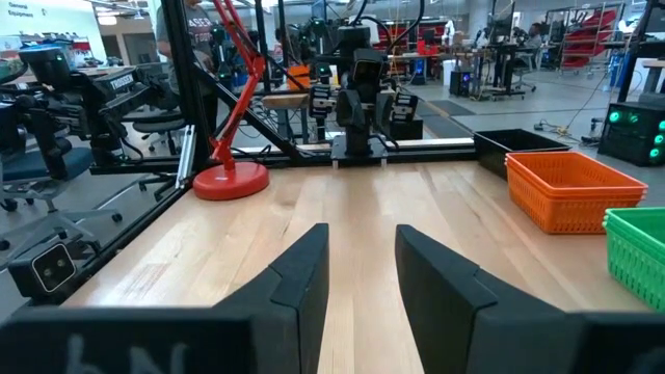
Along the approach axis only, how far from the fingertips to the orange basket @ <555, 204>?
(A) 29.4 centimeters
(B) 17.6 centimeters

A

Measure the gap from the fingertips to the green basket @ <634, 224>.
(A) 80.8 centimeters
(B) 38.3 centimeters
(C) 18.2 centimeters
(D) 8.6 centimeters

B

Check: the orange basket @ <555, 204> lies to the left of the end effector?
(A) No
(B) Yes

A

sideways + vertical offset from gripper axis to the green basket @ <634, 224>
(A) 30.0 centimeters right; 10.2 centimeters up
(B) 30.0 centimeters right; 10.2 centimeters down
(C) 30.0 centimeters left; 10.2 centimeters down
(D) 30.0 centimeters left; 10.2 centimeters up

B

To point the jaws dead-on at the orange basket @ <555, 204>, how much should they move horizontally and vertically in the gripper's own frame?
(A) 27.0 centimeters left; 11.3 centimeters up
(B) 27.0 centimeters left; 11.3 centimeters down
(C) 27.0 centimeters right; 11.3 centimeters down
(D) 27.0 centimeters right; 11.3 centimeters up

C

